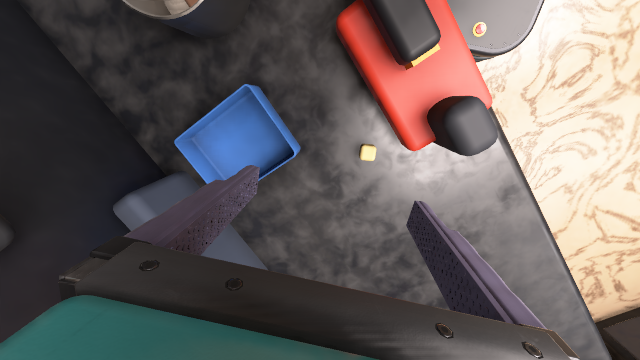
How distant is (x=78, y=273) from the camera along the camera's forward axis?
0.074 meters

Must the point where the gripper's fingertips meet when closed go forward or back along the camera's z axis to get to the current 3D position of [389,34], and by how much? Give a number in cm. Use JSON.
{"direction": "forward", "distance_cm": 8.2}

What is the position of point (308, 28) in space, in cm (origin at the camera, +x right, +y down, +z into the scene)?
(-1.8, -23.2, 38.1)

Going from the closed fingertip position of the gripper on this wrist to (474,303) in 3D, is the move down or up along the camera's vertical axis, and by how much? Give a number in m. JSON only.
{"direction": "down", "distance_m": 0.040}

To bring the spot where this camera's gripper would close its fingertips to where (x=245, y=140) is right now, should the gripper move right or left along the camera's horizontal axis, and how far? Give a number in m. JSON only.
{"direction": "left", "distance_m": 0.143}

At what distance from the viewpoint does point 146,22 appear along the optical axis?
1.301 ft

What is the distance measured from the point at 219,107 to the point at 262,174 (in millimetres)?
129

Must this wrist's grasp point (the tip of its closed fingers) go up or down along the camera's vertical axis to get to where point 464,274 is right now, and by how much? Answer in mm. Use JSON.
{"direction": "down", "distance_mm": 31}

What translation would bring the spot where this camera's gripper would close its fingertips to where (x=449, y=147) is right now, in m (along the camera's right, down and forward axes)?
(0.157, -0.056, 0.116)

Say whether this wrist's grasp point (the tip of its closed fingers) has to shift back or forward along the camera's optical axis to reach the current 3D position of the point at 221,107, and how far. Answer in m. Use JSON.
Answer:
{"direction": "forward", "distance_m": 0.183}

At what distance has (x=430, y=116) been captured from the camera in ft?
1.096

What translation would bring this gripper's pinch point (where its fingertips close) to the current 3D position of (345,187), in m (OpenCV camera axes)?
(0.035, 0.000, 0.247)

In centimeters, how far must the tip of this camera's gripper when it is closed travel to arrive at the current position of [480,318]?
14.1

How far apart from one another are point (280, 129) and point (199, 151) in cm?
17.0

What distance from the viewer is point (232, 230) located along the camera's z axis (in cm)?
49.3

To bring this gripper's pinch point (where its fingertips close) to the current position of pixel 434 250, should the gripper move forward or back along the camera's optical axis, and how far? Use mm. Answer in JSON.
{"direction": "back", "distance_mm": 54}

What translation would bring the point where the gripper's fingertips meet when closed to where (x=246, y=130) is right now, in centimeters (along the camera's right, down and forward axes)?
(-14.0, -10.0, 22.7)

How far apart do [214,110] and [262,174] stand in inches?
5.09

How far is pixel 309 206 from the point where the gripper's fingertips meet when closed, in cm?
26.9

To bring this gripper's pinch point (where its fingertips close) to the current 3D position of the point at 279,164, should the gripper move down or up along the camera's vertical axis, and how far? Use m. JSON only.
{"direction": "up", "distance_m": 0.039}
